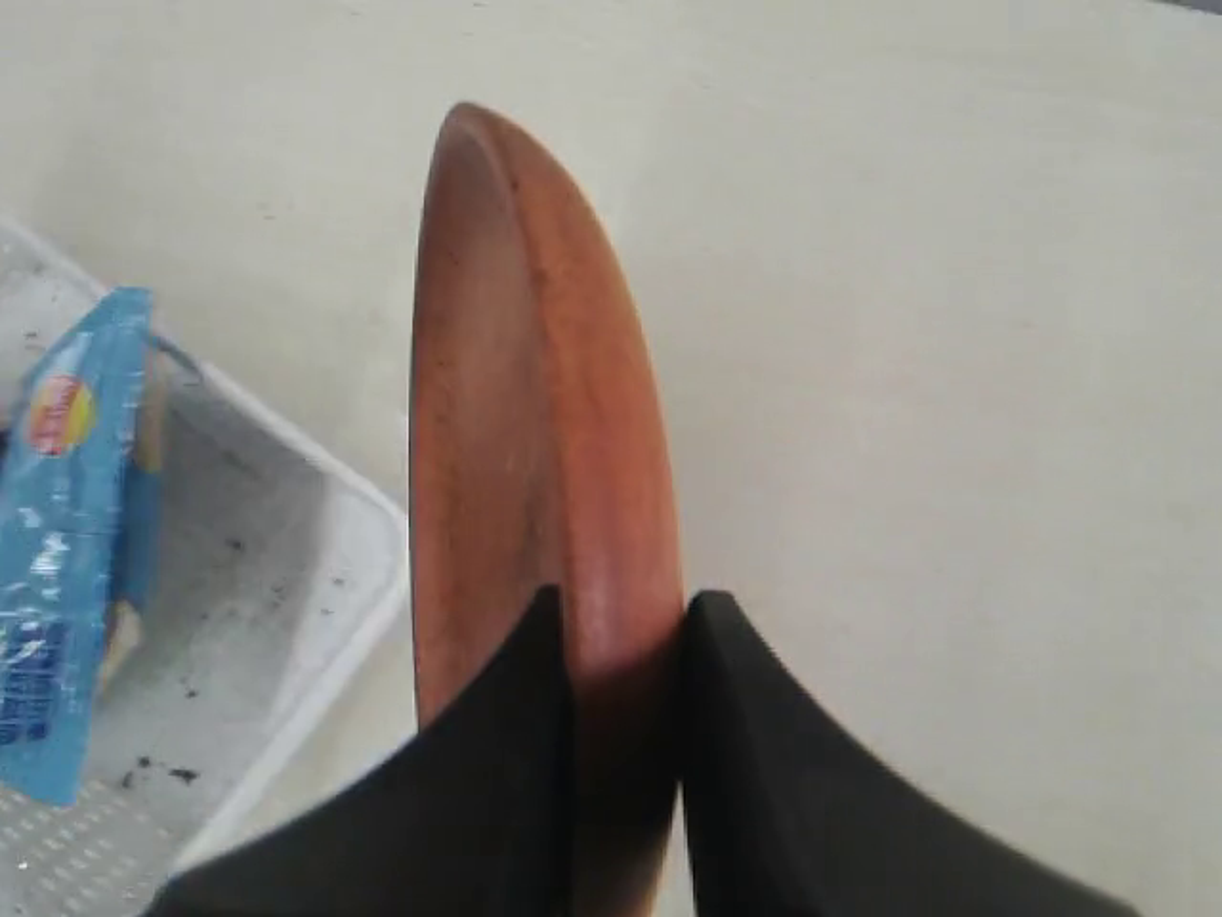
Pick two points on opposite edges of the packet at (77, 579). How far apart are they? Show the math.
Actual size ≈ 12.1 cm
Edge pixels: (77, 323), (77, 788)
Size in pixels = 788 − 323 = 465 px
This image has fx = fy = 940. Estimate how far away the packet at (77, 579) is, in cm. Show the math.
Distance from the camera = focal length × actual size / size in pixels = 940 × 12.1 / 465 = 24.5 cm
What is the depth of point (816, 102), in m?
0.369
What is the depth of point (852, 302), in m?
0.357
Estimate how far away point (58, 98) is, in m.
0.368
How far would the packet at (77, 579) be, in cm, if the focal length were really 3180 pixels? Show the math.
Distance from the camera = focal length × actual size / size in pixels = 3180 × 12.1 / 465 = 82.7 cm
